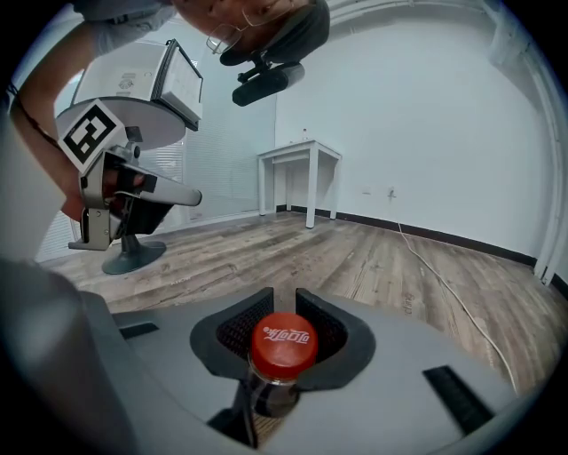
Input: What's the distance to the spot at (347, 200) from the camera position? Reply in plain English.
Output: The spot at (347, 200) has a depth from the camera of 145 cm.
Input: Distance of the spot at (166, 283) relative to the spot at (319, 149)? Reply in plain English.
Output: The real-world distance between the spot at (319, 149) and the spot at (166, 283) is approximately 133 cm.
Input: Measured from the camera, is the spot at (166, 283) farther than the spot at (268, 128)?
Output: nope
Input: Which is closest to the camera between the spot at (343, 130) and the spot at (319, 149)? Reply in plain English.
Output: The nearer to the camera, of the spot at (343, 130) and the spot at (319, 149), is the spot at (319, 149).
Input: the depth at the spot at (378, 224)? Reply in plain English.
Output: In this image, the depth of the spot at (378, 224) is roughly 126 cm.
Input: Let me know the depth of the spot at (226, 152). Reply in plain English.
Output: From the lens, the spot at (226, 152) is about 125 cm away.
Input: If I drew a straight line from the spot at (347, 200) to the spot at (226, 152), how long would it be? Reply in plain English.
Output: From the spot at (347, 200) to the spot at (226, 152) it is 143 cm.
